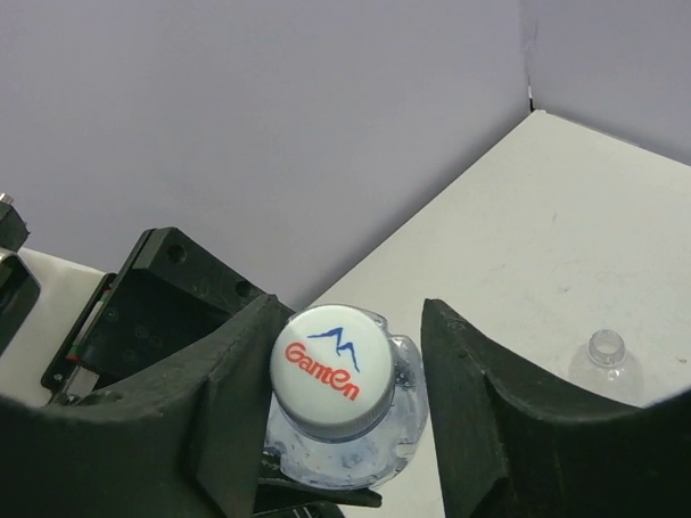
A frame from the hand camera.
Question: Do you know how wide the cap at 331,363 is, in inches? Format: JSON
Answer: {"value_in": 1.2}

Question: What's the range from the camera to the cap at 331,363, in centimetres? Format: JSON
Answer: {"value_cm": 12.0}

